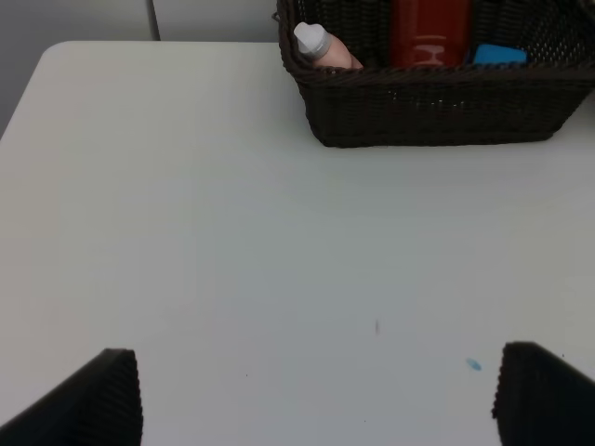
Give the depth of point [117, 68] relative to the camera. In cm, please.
61.2 centimeters.
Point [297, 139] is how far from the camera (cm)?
55.3 centimeters.
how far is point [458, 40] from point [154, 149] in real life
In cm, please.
31.1 centimeters.
